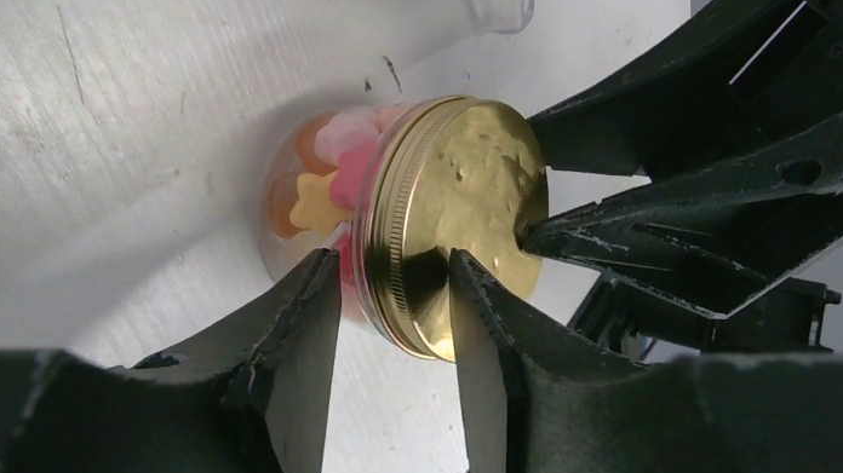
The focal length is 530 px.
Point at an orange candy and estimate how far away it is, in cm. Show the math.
Pixel: (284, 188)
Edges: (279, 176), (286, 238)
Apparent size = √((286 − 279)² + (238 − 176)²) = 62 px
Real size ≈ 2.1 cm
Depth = focal length × real size / apparent size = 530 × 2.1 / 62 = 18.0 cm
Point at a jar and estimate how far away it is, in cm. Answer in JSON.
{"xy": [405, 182], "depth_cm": 13.9}
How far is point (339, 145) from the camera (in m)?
0.164
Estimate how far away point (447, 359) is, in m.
0.158
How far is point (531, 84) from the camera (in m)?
0.314
